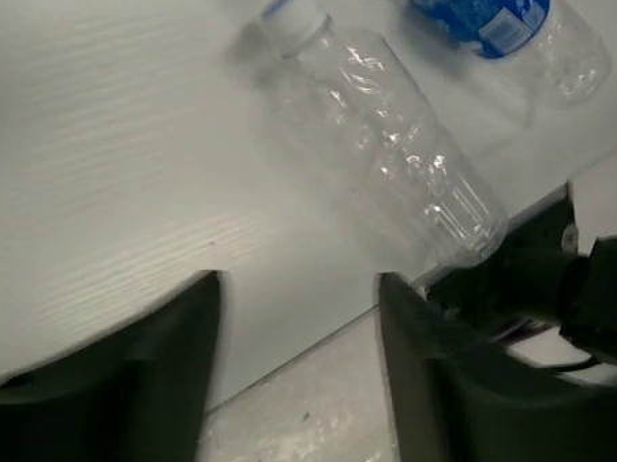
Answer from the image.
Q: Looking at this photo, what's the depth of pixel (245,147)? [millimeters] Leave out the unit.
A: 300
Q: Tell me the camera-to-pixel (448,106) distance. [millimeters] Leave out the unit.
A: 391
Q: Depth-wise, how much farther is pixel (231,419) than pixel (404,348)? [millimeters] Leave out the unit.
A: 226
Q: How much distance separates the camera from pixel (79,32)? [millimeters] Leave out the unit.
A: 243
